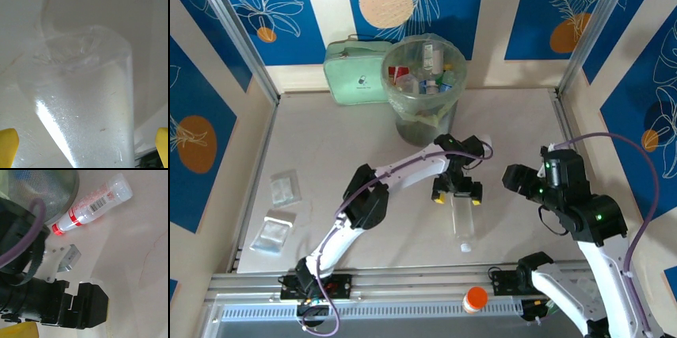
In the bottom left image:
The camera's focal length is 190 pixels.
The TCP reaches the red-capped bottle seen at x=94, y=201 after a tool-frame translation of 0.02 metres left, 0.02 metres up and 0.33 metres forward.
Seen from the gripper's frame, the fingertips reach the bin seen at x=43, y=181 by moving 0.13 metres left, 0.06 metres up and 0.35 metres forward.
